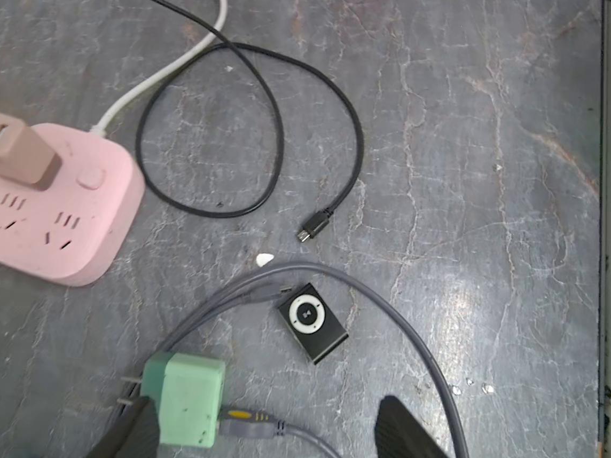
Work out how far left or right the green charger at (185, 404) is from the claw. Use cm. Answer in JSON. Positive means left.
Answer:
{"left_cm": 4.3}
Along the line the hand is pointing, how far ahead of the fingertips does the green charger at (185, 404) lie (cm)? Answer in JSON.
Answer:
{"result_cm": 7.1}
